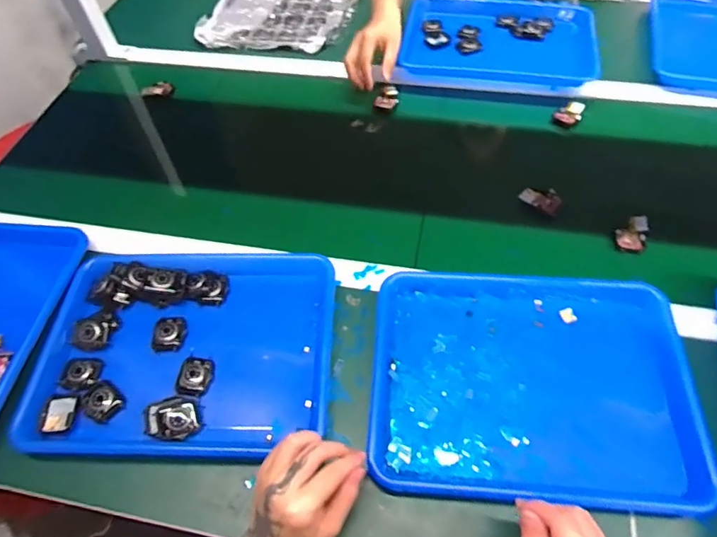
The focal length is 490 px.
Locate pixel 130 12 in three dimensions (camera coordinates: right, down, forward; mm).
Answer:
(-508, -571, 1091)

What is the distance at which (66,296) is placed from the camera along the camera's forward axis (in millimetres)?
605

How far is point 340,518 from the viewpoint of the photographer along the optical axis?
1.400 ft

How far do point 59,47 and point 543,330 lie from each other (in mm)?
1549

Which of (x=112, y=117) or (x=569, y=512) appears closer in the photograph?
(x=569, y=512)

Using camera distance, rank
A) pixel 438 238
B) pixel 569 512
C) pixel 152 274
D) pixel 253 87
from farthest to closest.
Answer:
pixel 253 87, pixel 438 238, pixel 152 274, pixel 569 512

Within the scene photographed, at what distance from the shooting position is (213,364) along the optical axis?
0.563 m

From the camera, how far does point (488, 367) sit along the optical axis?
21.58 inches

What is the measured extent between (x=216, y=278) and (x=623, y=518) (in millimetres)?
512

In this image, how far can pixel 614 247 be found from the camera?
643 millimetres

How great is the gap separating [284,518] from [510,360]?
29.6cm

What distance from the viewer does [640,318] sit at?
0.555 meters

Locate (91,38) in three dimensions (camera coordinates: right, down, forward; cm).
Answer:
(-48.8, -42.1, 89.4)

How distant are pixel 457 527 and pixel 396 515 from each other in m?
0.060

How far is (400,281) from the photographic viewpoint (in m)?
0.600

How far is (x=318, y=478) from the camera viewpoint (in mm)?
418

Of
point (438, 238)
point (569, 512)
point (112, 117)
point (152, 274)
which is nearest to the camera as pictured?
point (569, 512)

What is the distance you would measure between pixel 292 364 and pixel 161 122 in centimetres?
75.4

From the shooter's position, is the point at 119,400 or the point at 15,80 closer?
the point at 119,400

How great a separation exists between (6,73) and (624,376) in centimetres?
159.7

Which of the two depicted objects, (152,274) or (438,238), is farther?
(438,238)

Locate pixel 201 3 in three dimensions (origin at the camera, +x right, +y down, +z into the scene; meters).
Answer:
(-0.395, -0.666, 1.230)

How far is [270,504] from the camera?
1.336 ft
